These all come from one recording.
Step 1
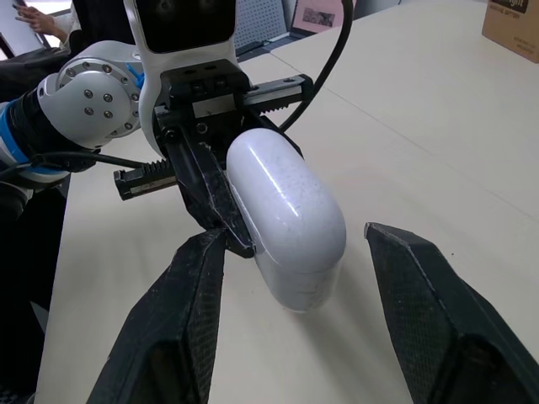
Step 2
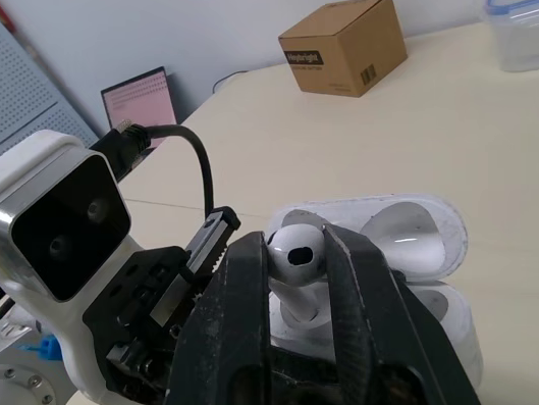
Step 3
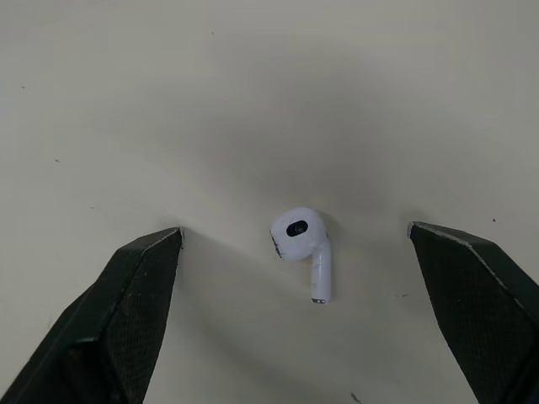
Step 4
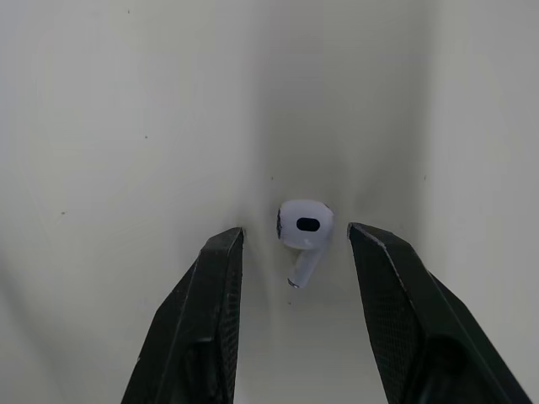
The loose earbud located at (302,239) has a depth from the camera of ten centimetres.
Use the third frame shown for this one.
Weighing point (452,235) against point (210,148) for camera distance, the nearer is point (452,235).
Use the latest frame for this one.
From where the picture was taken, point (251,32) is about eight centimetres away.
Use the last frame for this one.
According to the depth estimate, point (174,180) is ten centimetres from the camera.
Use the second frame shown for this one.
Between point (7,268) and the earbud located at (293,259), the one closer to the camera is the earbud located at (293,259).
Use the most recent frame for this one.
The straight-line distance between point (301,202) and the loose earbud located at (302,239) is one centimetre.
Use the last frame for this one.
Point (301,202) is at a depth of ten centimetres.
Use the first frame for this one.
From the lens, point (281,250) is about eight centimetres away.
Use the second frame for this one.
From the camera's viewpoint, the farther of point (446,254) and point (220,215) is point (220,215).
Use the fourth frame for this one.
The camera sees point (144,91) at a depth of nine centimetres.
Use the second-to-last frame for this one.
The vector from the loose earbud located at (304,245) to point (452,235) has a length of four centimetres.
